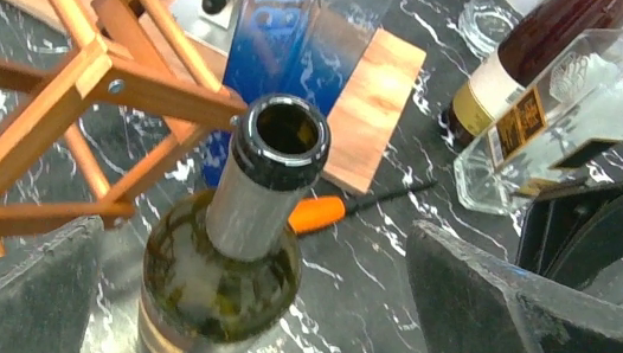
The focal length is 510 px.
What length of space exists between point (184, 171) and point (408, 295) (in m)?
0.229

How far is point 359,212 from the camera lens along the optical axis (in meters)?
0.493

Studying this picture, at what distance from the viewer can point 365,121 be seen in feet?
1.755

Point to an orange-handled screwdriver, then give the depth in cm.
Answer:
(325, 213), 45.5 cm

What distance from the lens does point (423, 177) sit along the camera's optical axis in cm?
53.9

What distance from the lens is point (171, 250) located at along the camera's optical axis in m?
0.220

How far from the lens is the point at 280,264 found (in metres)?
0.220

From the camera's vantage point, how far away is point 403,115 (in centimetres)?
57.4

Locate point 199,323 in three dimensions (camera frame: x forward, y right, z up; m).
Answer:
(0.219, -0.049, -0.064)

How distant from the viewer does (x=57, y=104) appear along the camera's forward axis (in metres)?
0.212

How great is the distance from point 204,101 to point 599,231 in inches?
7.54

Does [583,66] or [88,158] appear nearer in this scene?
[88,158]

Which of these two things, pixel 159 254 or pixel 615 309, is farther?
pixel 159 254

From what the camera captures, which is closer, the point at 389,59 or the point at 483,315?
the point at 483,315

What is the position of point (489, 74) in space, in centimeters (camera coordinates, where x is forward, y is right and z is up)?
(51.3, 17.1, 9.9)

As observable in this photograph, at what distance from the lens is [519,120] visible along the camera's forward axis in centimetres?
46.0

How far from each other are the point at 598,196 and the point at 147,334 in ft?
0.759

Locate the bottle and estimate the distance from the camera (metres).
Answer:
[224, 284], 0.210 metres

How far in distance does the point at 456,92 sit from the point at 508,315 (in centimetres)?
50.7
